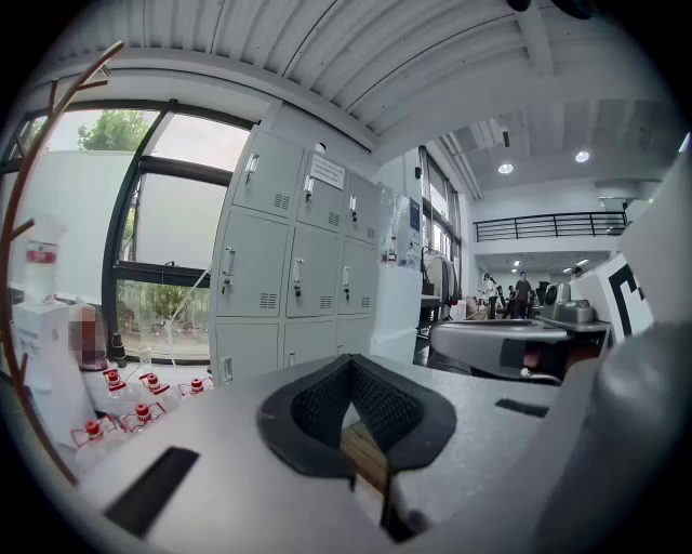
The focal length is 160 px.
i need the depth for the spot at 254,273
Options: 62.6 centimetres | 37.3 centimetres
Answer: 62.6 centimetres
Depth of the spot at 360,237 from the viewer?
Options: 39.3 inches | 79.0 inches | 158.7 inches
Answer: 39.3 inches
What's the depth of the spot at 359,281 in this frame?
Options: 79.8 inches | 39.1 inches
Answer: 39.1 inches
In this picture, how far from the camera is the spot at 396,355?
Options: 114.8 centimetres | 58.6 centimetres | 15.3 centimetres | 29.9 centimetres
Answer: 114.8 centimetres
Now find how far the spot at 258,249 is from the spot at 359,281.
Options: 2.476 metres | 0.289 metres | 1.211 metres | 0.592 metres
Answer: 0.592 metres
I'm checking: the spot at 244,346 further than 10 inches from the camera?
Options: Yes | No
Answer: Yes
